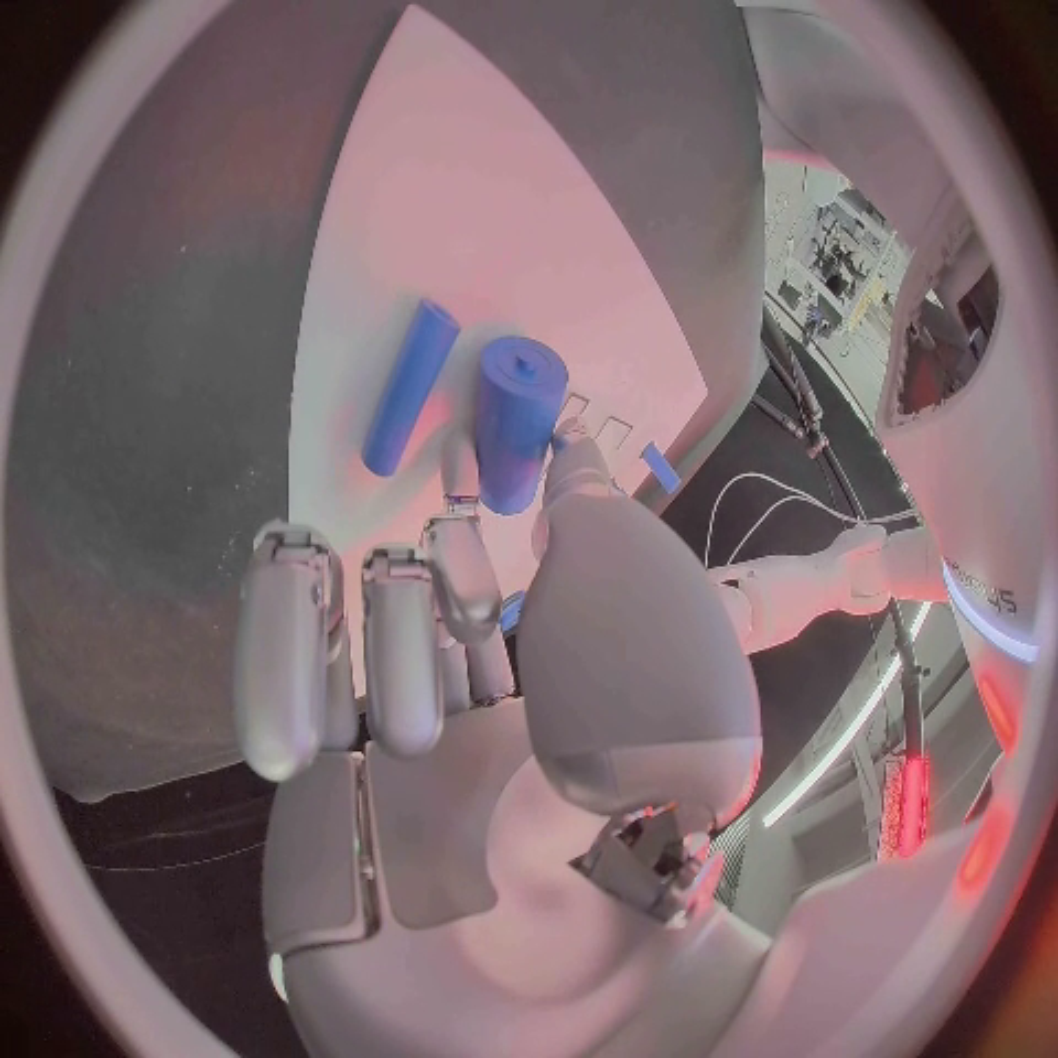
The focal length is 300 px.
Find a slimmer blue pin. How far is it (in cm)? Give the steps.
Location: (413, 391)
Endpoints: (371, 469), (443, 308)
Size in the image = √((443 - 371)² + (469 - 308)²) = 176 px
Actual size ≈ 5.0 cm
Depth = focal length × actual size / size in the image = 300 × 5.0 / 176 = 8.5 cm
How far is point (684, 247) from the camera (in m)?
0.127
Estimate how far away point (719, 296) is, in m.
0.181
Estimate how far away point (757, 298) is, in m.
0.228
